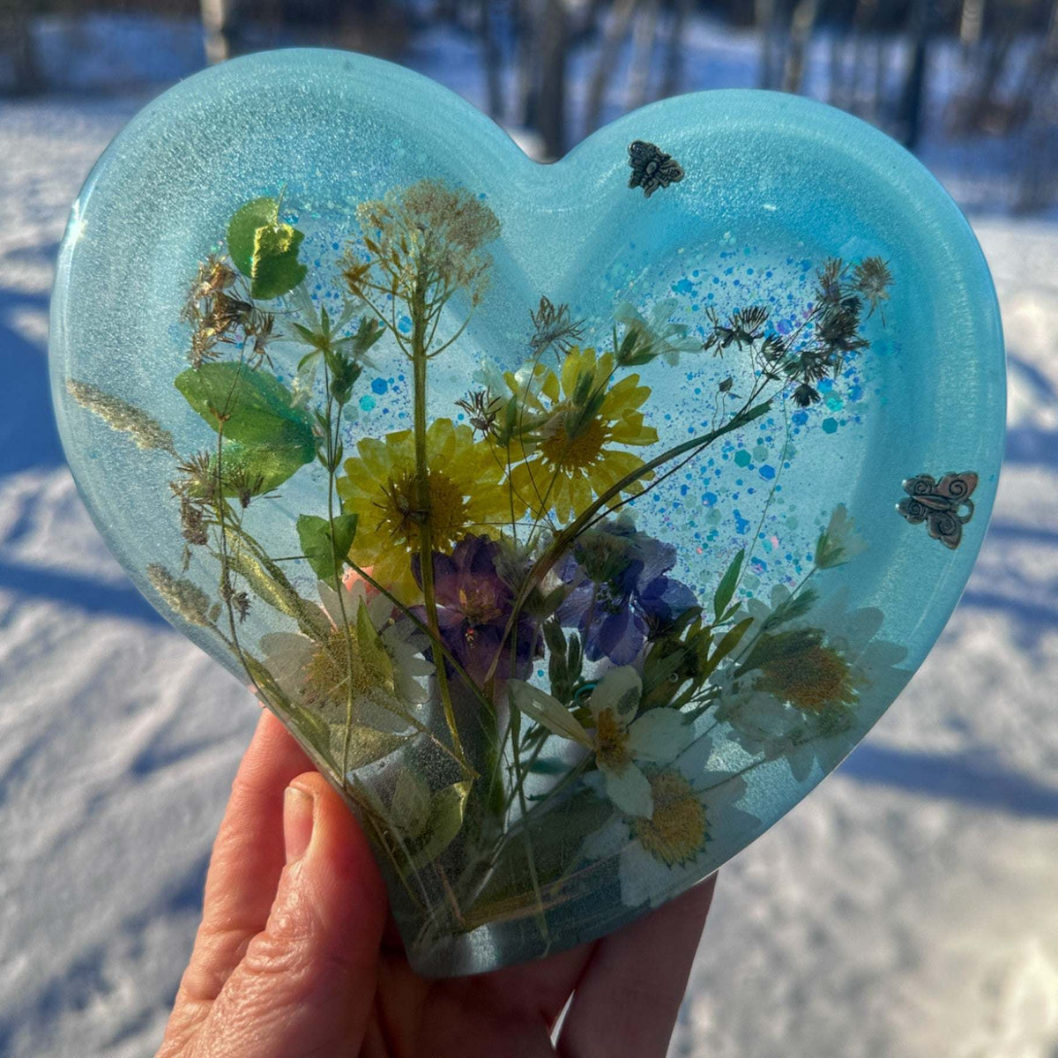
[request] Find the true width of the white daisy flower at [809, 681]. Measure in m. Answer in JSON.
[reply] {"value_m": 0.030}
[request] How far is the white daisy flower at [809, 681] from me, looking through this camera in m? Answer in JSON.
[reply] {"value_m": 0.248}
